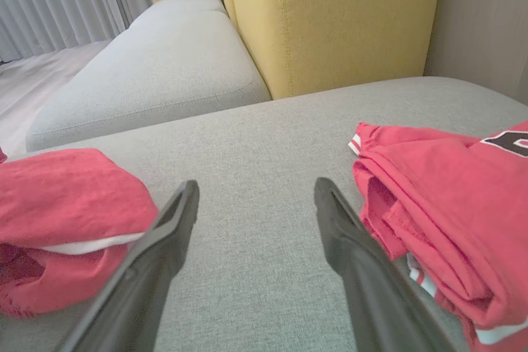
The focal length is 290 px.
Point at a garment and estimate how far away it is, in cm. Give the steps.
Position in the image: (43, 189)
Edges: (18, 316), (19, 160)
Size in the image = √((19 - 18)² + (316 - 160)²) = 156 px
Real size ≈ 10.7 cm
Distance = focal length · real size / size in the image = 290 · 10.7 / 156 = 19.9 cm
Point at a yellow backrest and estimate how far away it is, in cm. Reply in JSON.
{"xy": [334, 8], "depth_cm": 48.1}
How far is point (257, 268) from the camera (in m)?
0.209
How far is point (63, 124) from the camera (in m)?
0.605
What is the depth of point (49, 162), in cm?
22.1
